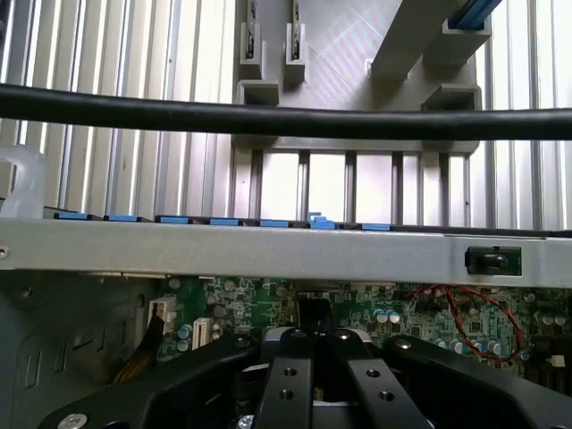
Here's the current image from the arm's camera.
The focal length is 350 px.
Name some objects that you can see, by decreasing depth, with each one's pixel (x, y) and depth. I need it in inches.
- green circuit board: [252, 307]; 10.5 in
- white plastic connector: [202, 326]; 9.9 in
- white plastic connector: [164, 307]; 9.6 in
- black cable bundle: [144, 358]; 7.8 in
- translucent white plastic part: [27, 198]; 5.8 in

